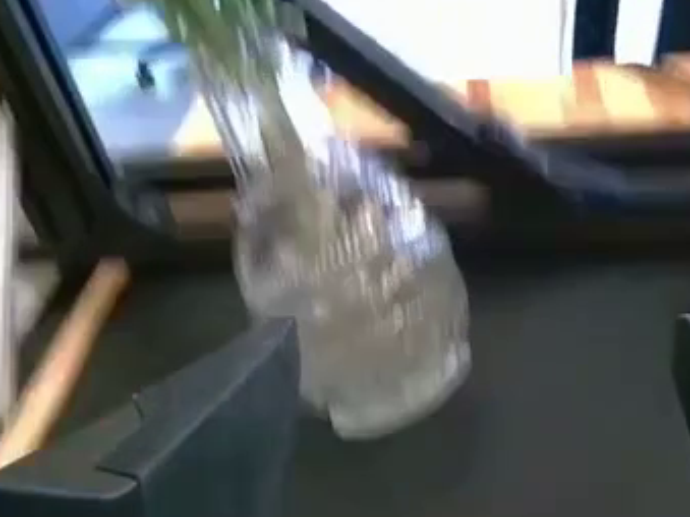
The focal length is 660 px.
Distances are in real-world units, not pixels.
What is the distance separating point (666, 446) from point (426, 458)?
0.274ft

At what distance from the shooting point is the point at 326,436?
9.73 inches

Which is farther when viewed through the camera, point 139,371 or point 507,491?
point 139,371

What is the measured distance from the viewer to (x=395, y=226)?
0.683 ft

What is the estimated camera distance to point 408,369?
207 millimetres

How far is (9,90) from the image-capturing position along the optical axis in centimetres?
28.6

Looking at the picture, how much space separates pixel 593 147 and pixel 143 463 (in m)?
0.313

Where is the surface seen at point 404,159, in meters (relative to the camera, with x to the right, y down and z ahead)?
(0.030, -0.049, 0.326)

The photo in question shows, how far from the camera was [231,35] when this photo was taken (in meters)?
0.210

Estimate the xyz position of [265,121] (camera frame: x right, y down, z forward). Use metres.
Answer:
(-0.024, -0.044, 0.214)

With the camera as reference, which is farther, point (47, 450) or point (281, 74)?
point (281, 74)

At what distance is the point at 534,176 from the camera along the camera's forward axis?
285 millimetres

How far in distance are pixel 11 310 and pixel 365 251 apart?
16.6cm

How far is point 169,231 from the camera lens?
333 millimetres

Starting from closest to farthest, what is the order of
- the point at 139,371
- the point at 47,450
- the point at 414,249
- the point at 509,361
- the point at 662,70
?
the point at 47,450 → the point at 414,249 → the point at 509,361 → the point at 139,371 → the point at 662,70

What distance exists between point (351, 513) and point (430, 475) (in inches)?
1.15

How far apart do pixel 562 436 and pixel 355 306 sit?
9.2cm

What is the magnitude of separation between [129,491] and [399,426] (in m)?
0.194

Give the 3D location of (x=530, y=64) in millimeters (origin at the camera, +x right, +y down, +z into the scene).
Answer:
(129, -135, 440)

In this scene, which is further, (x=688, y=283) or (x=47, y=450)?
(x=688, y=283)

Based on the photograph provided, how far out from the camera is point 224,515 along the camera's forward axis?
7.9cm

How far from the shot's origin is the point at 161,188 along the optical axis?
350mm

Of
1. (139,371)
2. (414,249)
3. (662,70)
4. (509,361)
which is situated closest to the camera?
(414,249)
